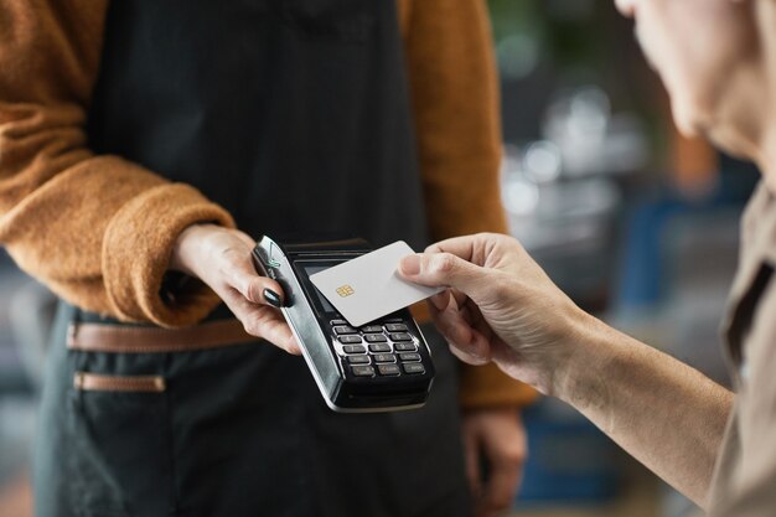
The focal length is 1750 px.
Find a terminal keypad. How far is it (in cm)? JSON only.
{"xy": [378, 349], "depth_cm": 113.5}
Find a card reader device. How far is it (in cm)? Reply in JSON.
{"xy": [341, 345], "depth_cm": 112.2}
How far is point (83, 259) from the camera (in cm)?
123.6
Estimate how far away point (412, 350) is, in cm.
114.8
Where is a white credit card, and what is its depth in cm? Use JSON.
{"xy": [371, 285], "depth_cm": 117.6}
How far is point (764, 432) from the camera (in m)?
0.954
